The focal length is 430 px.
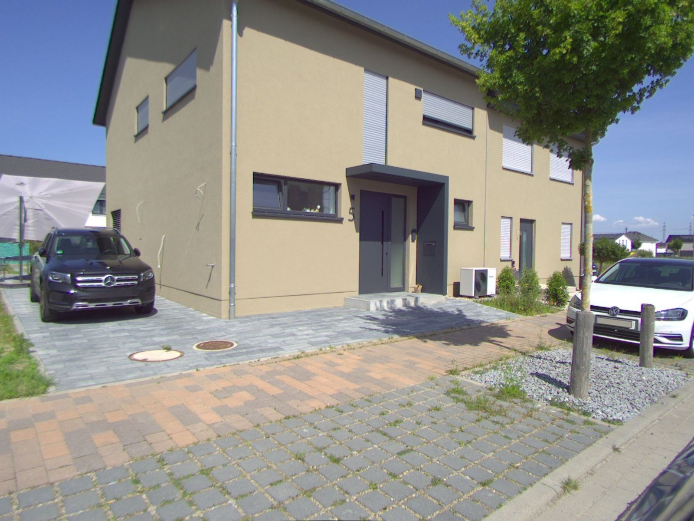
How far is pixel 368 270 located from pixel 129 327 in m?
5.41

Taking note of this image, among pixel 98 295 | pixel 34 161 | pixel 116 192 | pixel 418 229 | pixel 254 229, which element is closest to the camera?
pixel 98 295

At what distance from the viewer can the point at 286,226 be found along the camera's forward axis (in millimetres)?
8806

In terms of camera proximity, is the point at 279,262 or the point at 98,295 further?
the point at 279,262

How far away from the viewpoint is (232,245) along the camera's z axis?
26.0 ft

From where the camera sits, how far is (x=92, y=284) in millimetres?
7211

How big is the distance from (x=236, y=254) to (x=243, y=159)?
68.5 inches

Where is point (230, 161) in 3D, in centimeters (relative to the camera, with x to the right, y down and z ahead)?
(-220, -179, 801)

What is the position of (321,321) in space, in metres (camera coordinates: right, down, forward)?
(-0.46, 1.07, 7.86)

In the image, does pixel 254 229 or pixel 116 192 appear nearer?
pixel 254 229

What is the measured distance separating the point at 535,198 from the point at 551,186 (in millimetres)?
1296

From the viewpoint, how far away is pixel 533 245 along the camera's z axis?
1524cm

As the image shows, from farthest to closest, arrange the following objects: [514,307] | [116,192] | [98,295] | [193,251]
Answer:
1. [116,192]
2. [514,307]
3. [193,251]
4. [98,295]

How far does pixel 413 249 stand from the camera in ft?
37.1

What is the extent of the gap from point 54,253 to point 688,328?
35.0 ft

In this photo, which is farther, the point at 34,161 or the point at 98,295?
the point at 34,161

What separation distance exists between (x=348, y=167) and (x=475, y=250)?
5.34 meters

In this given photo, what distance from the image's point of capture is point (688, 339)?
645 centimetres

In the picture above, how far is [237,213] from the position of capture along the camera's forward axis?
8.11 metres

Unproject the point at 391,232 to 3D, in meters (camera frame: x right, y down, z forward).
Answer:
(1.13, -0.70, 10.94)

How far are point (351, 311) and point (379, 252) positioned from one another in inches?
91.9

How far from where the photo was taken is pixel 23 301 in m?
9.35

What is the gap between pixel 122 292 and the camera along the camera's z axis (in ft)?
24.5
